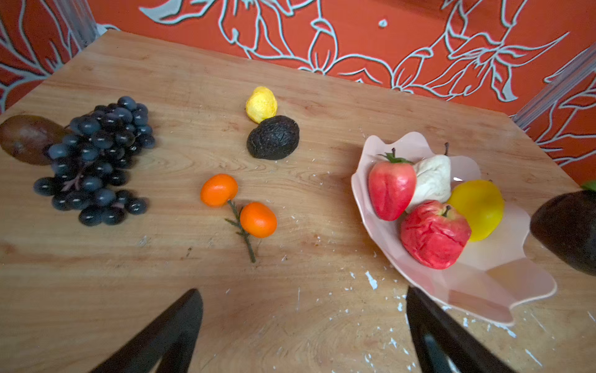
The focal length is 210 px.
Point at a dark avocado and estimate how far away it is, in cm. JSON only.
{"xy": [272, 143], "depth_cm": 29.8}
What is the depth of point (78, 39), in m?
0.434
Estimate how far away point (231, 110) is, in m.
0.384
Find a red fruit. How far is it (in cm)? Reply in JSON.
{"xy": [435, 232], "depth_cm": 23.8}
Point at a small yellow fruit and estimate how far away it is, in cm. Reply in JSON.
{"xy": [261, 104], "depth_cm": 34.4}
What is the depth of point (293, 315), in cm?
21.5
